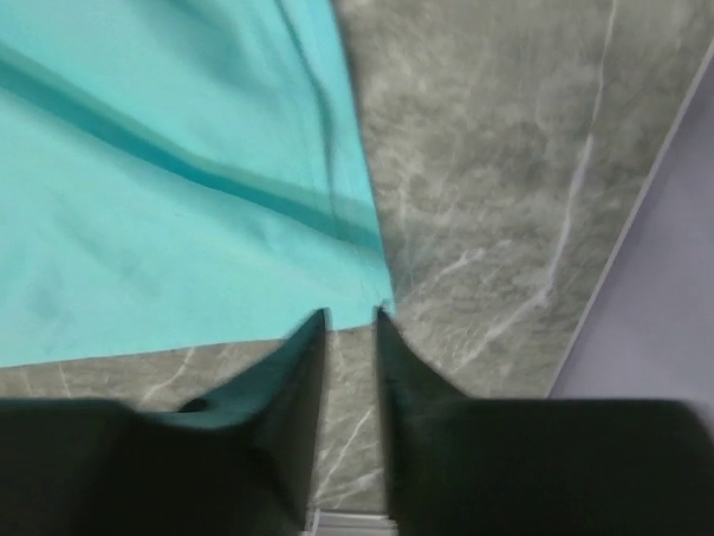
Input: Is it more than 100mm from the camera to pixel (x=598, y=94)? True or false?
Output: True
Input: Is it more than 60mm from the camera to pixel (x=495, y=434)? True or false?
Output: False
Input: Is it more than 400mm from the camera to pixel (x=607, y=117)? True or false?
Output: False
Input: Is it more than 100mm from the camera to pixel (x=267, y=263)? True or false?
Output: True
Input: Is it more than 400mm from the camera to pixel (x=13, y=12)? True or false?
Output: False
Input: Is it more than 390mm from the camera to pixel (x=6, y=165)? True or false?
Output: False
